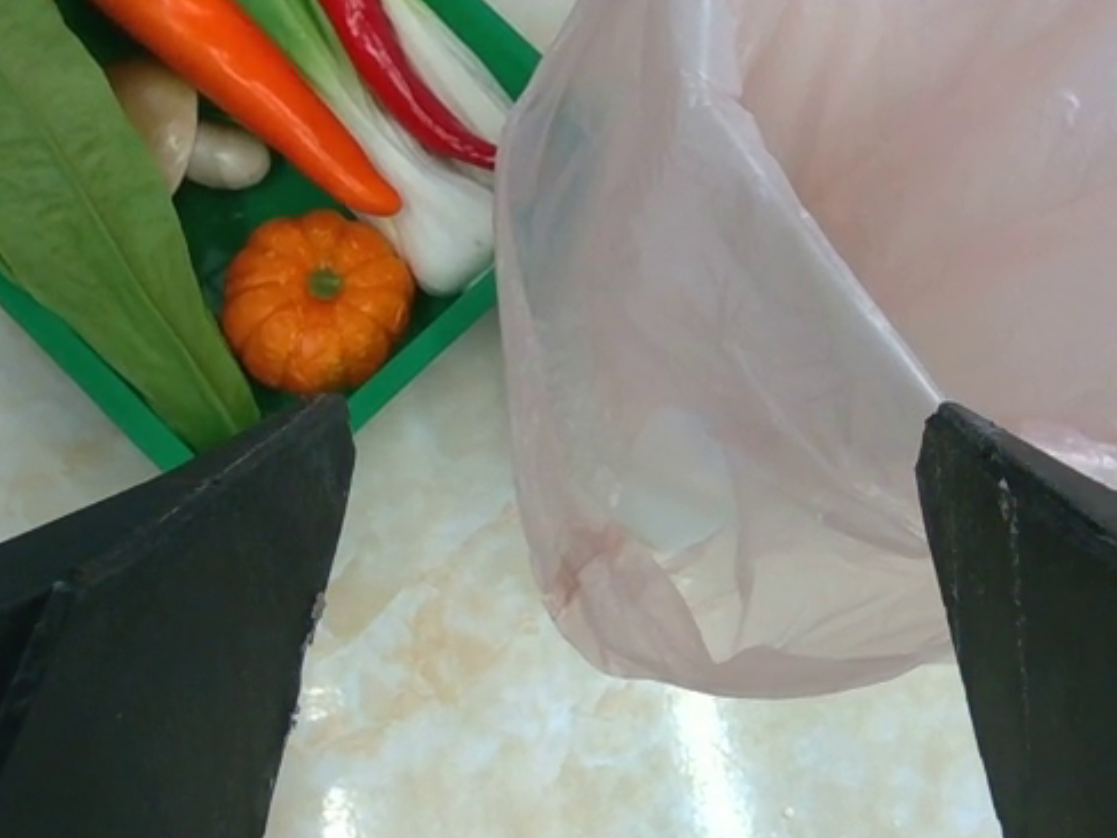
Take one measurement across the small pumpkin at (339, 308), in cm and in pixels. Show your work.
Actual size ≈ 7.5 cm
Edge pixels: (225, 280), (407, 326)
Size in the image = √((407 - 225)² + (326 - 280)²) = 188 px
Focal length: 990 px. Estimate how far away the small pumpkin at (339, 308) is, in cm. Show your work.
Depth = focal length · actual size / size in the image = 990 · 7.5 / 188 = 39.5 cm
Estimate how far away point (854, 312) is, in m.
0.198
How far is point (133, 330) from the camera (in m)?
0.368
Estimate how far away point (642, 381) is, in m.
0.256
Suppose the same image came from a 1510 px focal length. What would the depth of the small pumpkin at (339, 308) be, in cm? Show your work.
Depth = focal length · actual size / size in the image = 1510 · 7.5 / 188 = 60.2 cm
